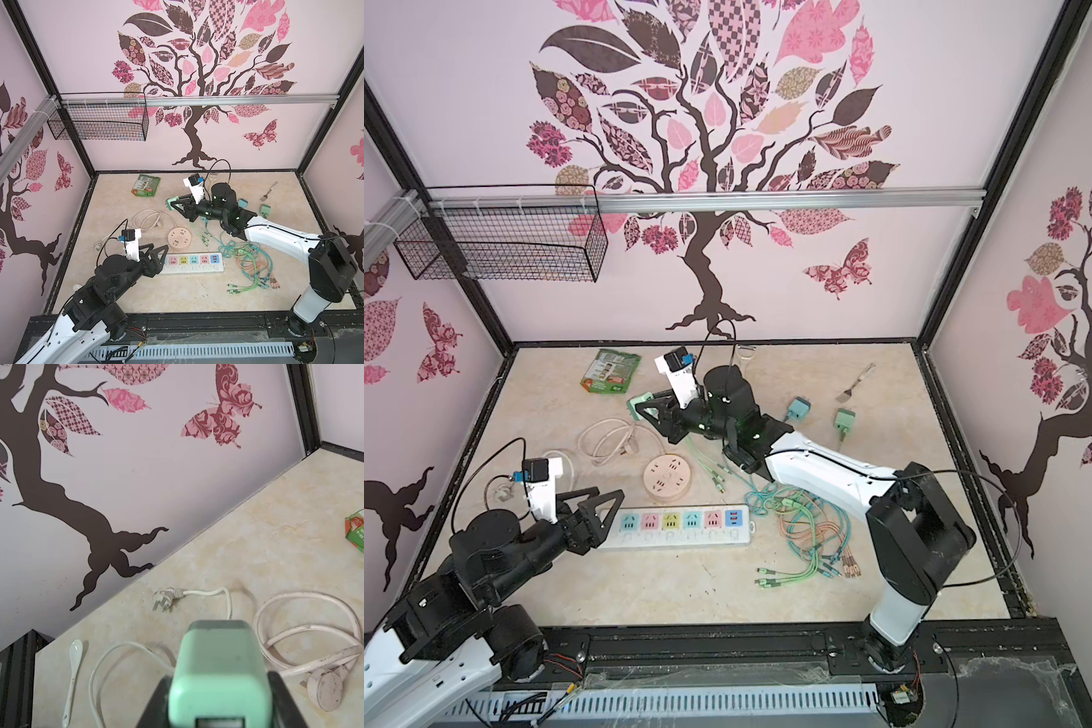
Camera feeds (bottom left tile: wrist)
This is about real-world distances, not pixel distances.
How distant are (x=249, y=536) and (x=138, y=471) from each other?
24.7cm

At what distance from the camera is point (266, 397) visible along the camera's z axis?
1.994 feet

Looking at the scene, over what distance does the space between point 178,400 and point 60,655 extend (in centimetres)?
48.3

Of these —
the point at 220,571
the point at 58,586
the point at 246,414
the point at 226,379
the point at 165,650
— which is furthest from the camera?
the point at 58,586

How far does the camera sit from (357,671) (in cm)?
32.1

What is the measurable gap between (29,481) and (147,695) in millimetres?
379

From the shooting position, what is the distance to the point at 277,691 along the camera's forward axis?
0.08 m

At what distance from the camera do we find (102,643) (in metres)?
0.54

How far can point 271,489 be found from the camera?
0.61m

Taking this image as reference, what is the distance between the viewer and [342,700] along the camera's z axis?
1.023 feet

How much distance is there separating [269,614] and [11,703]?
0.44m

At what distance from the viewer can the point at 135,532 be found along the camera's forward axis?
0.65m

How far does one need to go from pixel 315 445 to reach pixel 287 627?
1.533ft

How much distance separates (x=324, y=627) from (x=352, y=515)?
20.1 cm

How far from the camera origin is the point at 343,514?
47.4 centimetres

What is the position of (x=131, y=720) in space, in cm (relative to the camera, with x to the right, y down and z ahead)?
(-6.0, 21.0, 42.1)

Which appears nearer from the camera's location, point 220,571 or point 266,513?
point 220,571

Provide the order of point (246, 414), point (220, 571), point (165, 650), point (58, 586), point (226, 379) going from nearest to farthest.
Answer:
point (165, 650), point (220, 571), point (226, 379), point (246, 414), point (58, 586)

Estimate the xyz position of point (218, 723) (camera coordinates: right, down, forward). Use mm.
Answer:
(10, 40, 76)

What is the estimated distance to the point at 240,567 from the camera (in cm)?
50.7

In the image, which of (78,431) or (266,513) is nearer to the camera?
(78,431)

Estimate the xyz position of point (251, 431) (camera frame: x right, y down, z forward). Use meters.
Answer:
(0.157, -0.240, 0.632)

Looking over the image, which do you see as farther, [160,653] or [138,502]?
[138,502]
